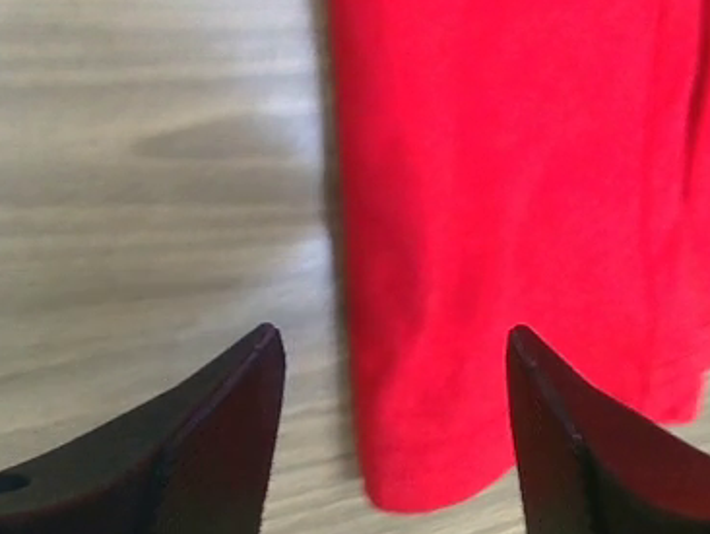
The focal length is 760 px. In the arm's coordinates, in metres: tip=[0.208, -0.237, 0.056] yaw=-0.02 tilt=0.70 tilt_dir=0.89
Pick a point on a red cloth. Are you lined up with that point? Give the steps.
Red cloth: pixel (656, 18)
Spot straight below the gripper: (314, 274)
Gap right in the image ≈ 0.094 m
Gap up in the image ≈ 0.058 m
Image right, in the arm's axes = (cos(yaw), sin(yaw)) = (cos(-0.02), sin(-0.02)) = (1.000, -0.020)
Image up, in the arm's axes = (-sin(yaw), cos(yaw)) = (0.020, 1.000)
Move = gap right · image right + gap up · image up = 0.094 · (1.000, -0.020) + 0.058 · (0.020, 1.000) = (0.095, 0.056) m
Target = tip + move = (0.208, -0.237) + (0.095, 0.056) = (0.303, -0.181) m
Length of the move = √(0.095² + 0.056²) = 0.110 m
Lined up (within 0.02 m)? 0.110 ≥ 0.02, so no
